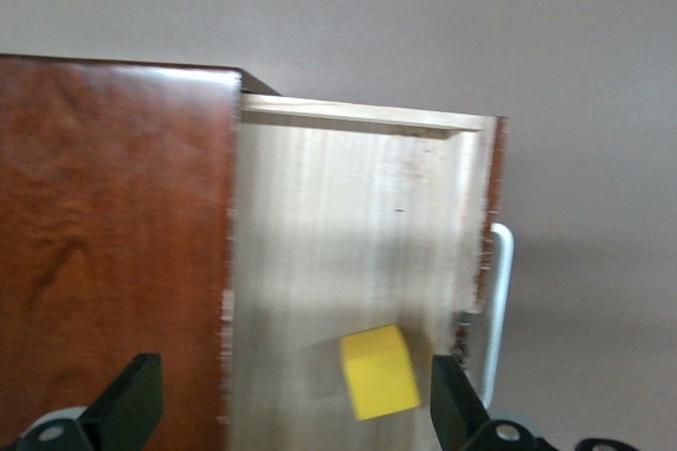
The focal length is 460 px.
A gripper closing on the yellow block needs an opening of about 50 mm.
